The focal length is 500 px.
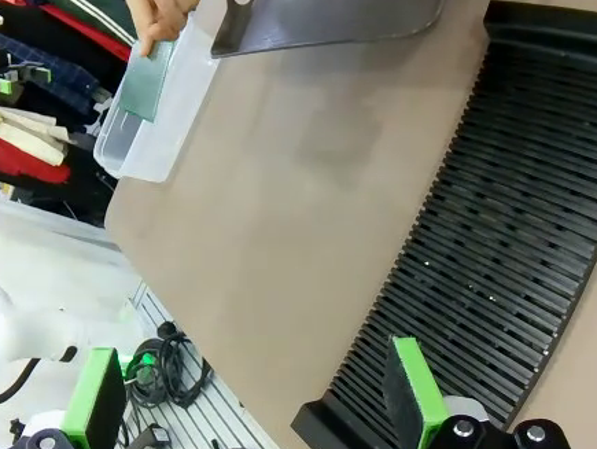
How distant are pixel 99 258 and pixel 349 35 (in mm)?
1943

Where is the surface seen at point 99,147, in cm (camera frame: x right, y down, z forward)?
(-41.4, -16.1, 97.1)

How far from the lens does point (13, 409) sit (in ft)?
5.036

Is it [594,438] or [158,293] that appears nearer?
[594,438]

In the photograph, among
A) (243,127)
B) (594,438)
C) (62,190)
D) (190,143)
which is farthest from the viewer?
(62,190)

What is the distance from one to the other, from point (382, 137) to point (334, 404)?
0.994 ft

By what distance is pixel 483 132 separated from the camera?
0.461 meters

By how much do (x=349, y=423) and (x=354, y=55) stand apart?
1.515 ft

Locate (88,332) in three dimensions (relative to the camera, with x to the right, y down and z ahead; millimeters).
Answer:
(-457, 242, 1005)

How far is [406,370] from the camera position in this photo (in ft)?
0.422

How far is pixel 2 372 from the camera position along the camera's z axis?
5.978ft

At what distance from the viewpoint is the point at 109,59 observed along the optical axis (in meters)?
1.822

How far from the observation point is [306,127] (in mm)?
676

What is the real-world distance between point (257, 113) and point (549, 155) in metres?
0.485

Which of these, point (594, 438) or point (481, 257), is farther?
point (481, 257)

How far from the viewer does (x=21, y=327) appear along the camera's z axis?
870mm

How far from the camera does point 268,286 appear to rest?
2.103 feet

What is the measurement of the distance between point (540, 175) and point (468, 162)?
7.9 centimetres

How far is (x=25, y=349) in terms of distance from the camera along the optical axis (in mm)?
877

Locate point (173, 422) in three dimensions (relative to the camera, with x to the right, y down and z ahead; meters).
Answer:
(-0.244, 0.399, 0.921)

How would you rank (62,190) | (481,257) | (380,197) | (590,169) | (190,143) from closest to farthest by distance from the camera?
(590,169), (481,257), (380,197), (190,143), (62,190)

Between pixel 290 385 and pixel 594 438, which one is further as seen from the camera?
pixel 290 385

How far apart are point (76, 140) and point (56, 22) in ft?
1.797
